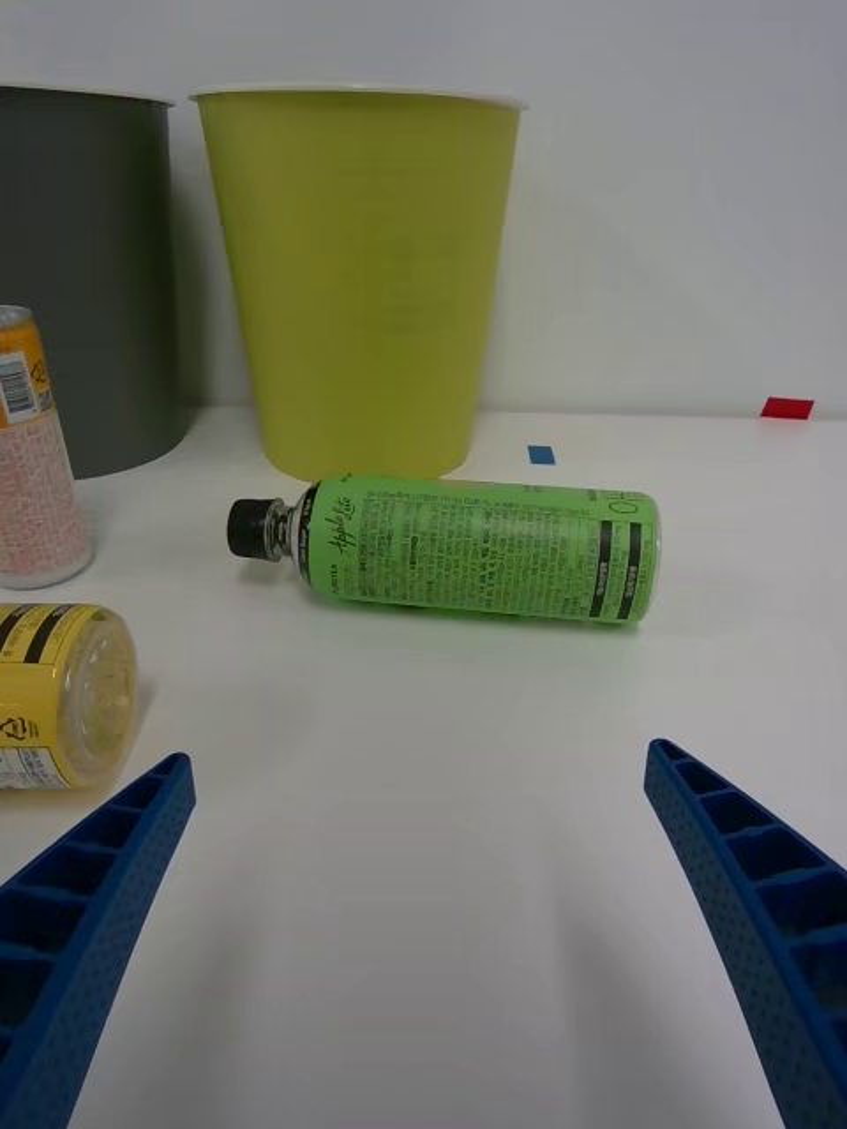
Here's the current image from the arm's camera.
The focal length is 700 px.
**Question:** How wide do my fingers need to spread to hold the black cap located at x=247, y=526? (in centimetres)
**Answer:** 2.6

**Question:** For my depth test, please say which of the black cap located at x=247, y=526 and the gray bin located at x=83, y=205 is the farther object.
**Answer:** gray bin

